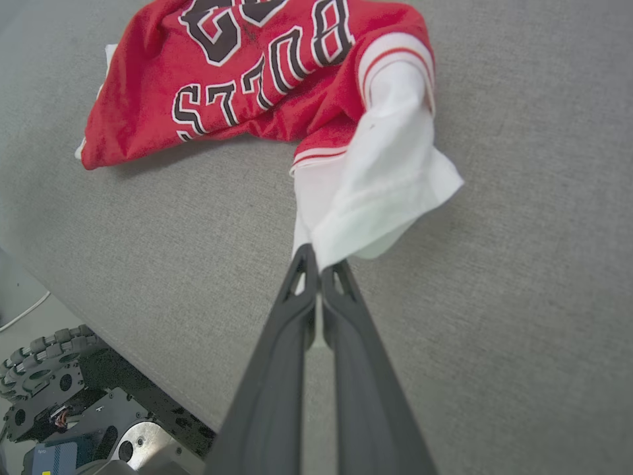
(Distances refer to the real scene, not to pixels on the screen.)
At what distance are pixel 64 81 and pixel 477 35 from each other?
431 mm

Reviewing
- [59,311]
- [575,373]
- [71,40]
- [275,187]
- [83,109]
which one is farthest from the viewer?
[59,311]

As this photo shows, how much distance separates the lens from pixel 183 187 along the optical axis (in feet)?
0.875

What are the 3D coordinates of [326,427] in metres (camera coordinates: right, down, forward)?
(0.006, 0.115, 0.194)

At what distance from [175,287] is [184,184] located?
0.280ft

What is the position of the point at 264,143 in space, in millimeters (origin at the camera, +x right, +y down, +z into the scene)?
(-41, -74, 253)

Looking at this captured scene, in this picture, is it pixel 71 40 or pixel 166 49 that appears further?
pixel 71 40

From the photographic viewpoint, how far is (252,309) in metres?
0.227

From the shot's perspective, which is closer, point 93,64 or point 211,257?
point 211,257

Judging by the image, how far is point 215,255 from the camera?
9.63 inches

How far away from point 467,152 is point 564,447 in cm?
17.3

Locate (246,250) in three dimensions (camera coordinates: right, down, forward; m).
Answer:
(-0.052, 0.009, 0.237)

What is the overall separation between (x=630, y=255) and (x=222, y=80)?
0.942 ft

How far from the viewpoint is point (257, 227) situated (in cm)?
23.8

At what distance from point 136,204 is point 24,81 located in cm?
30.0

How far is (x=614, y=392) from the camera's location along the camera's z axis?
0.158 metres

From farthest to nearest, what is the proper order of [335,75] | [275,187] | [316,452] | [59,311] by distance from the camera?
[59,311] > [275,187] > [335,75] > [316,452]

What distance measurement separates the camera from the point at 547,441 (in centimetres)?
16.1

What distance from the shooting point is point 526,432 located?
165 millimetres

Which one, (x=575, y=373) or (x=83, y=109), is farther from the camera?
(x=83, y=109)

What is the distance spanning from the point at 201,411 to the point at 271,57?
24.8 centimetres

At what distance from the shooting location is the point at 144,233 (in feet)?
0.888

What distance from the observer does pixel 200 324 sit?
0.775 ft
